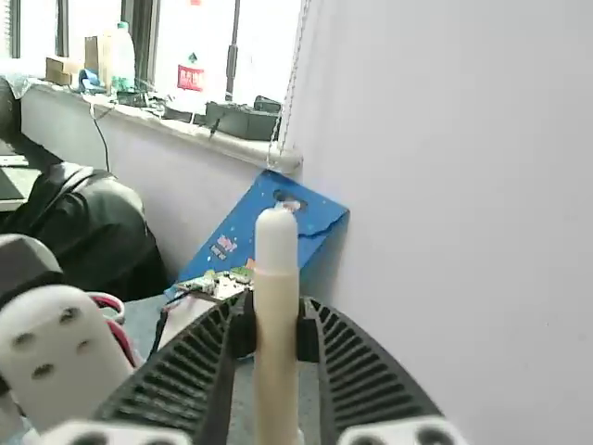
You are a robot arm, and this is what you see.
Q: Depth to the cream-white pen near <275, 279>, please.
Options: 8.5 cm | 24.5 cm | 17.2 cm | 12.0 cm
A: 12.0 cm
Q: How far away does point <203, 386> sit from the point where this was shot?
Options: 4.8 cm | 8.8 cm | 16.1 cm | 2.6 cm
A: 8.8 cm
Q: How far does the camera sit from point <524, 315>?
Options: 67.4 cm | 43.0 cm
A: 43.0 cm
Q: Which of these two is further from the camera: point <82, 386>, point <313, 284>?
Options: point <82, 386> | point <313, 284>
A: point <313, 284>
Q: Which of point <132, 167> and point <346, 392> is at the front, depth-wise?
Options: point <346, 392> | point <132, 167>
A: point <346, 392>
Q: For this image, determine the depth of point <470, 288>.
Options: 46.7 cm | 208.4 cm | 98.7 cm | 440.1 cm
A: 46.7 cm
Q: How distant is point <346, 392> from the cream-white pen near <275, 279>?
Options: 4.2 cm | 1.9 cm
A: 4.2 cm
